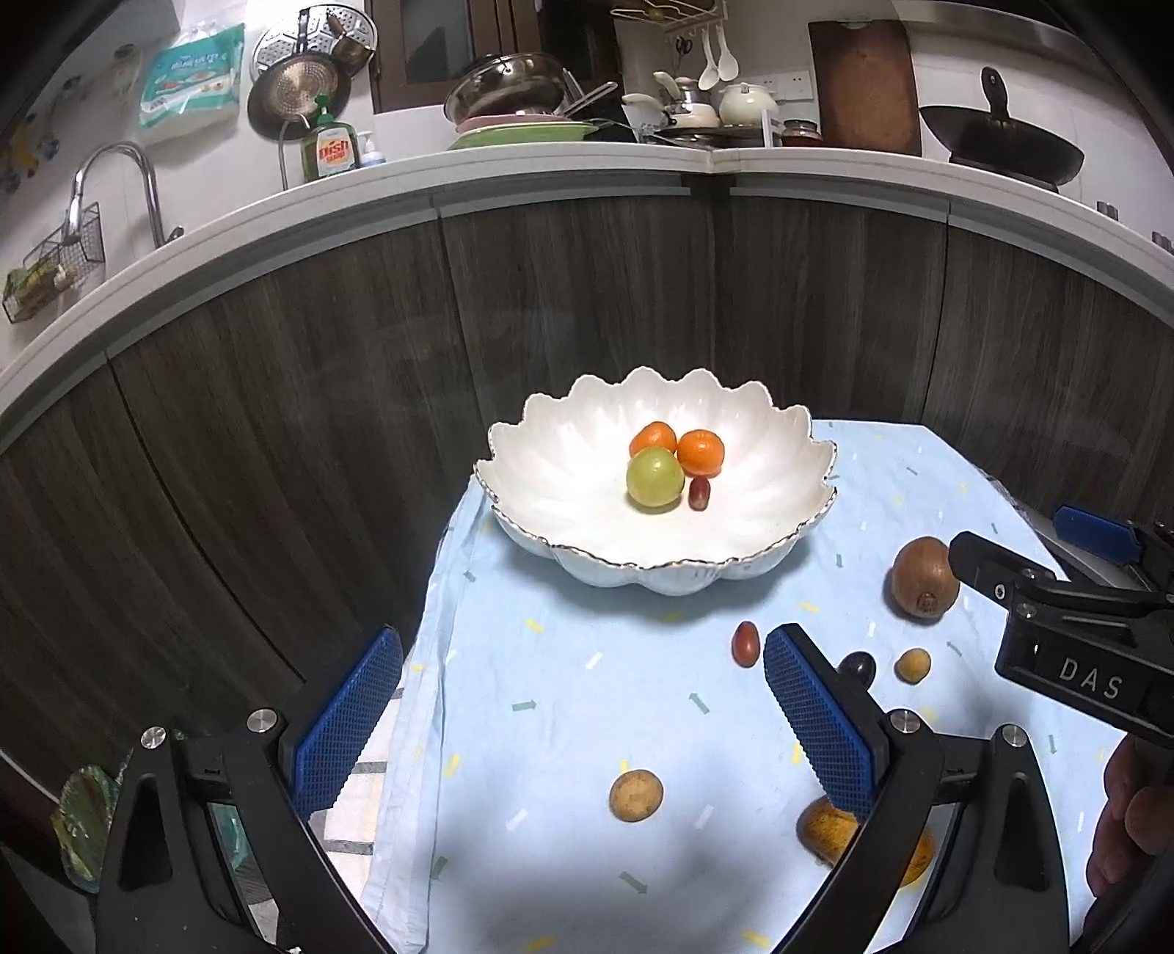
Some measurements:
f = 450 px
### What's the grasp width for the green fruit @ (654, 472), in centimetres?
~4.6 centimetres

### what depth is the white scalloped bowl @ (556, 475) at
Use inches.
~16.2 inches

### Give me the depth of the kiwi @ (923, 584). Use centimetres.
~23.3 centimetres

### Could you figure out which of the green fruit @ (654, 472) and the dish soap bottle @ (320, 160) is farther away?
the dish soap bottle

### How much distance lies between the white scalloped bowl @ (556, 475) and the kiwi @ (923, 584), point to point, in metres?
~0.317 metres

